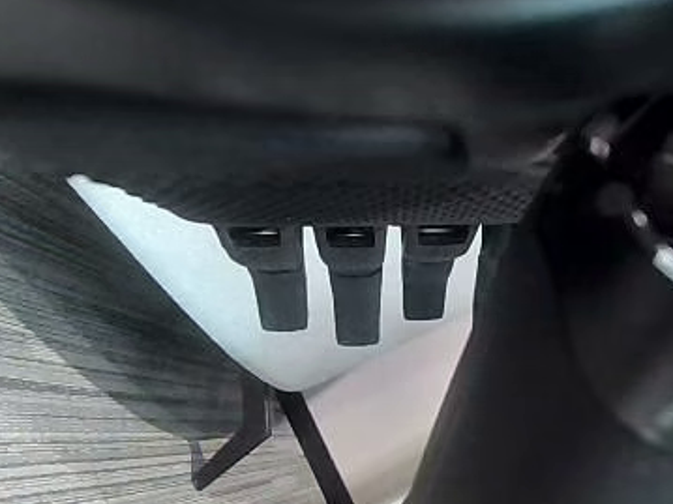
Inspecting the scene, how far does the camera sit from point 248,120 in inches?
2.38

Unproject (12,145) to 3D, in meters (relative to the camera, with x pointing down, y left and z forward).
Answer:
(-0.011, 0.034, 0.067)

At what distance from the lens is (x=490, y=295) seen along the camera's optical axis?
0.075 m

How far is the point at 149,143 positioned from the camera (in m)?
0.066

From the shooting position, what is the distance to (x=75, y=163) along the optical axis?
70 millimetres

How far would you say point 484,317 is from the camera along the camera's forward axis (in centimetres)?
7.5

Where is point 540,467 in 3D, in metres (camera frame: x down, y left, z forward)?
(0.026, -0.024, 0.064)

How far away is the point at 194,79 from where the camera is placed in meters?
0.056

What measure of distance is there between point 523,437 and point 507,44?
0.044 meters

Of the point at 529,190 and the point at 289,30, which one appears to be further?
the point at 529,190

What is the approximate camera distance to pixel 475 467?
7.2cm

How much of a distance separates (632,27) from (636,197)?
0.064ft

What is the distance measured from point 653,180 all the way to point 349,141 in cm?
3.4

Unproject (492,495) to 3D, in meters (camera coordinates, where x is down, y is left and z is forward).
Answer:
(0.031, -0.020, 0.069)

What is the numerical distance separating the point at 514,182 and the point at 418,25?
3.6 cm

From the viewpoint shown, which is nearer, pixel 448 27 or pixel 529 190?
pixel 448 27

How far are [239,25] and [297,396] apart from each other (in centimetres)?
91.0

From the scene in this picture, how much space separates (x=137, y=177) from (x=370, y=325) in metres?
0.105

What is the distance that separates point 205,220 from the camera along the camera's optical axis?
0.333 ft

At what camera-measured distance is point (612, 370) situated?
5.7 cm
